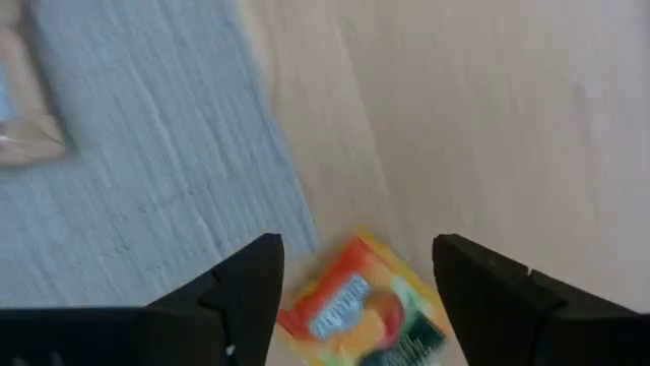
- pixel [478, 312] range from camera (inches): 3.1
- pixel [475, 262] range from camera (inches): 3.1
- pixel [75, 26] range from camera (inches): 5.0
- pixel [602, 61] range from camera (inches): 5.9
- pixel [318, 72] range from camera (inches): 5.5
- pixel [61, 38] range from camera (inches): 4.9
